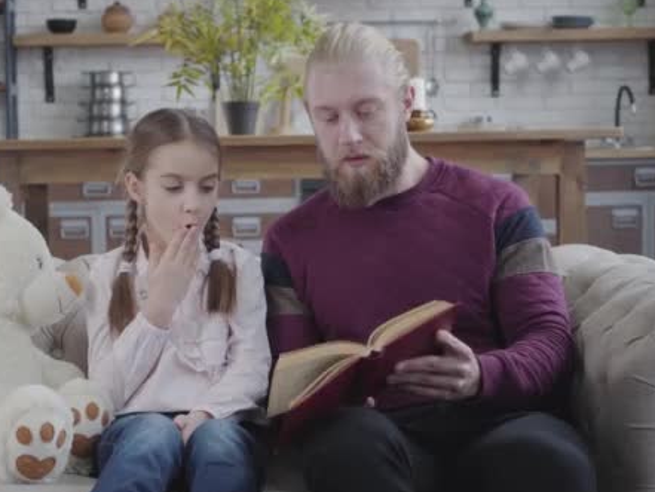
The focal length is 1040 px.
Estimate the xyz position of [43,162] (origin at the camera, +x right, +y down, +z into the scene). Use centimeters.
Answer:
(-84, -25, 307)

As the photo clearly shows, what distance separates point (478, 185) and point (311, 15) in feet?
5.00

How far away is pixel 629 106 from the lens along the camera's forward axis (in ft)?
20.4

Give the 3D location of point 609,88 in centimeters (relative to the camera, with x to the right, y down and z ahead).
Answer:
(167, -93, 623)

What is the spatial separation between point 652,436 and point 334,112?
703mm

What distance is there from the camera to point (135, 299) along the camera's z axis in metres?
1.72

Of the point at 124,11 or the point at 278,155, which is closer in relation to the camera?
the point at 278,155

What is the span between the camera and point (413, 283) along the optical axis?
1.69 m

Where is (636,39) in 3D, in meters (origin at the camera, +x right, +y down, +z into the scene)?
(1.78, -1.19, 6.09)

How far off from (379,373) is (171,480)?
34 cm

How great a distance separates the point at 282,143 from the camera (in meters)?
3.00

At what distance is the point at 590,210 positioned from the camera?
537 cm

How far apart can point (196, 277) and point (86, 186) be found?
3555mm

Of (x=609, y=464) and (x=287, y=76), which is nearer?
(x=609, y=464)

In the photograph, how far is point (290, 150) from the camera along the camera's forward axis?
3055 millimetres

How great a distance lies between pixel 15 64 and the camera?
6.10 meters

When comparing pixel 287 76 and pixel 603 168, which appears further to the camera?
pixel 603 168

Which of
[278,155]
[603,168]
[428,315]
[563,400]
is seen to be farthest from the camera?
[603,168]

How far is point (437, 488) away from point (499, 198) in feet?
1.66

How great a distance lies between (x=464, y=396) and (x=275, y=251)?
1.56ft

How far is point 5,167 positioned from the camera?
3058 millimetres

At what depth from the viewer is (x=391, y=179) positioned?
1.77m

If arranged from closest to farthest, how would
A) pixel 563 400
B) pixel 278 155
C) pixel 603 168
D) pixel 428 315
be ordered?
1. pixel 428 315
2. pixel 563 400
3. pixel 278 155
4. pixel 603 168
